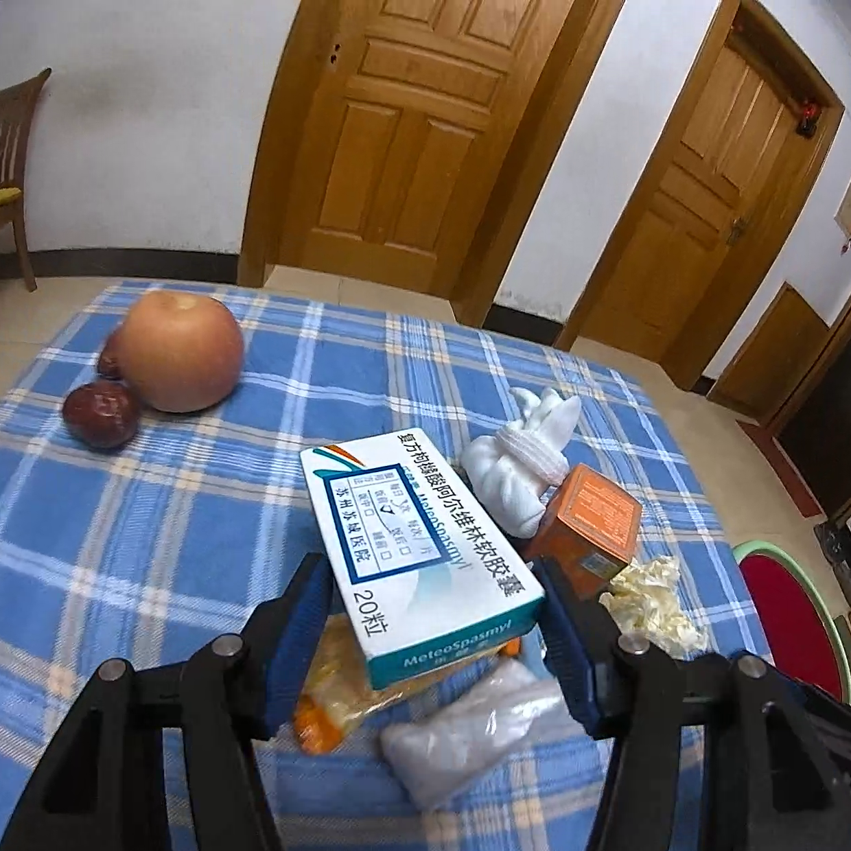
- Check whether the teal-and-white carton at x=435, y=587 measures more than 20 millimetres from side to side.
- Yes
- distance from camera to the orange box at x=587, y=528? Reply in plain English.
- Its depth is about 184 millimetres.
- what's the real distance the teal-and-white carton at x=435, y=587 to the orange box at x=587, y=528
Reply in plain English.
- Around 108 millimetres, point to point.
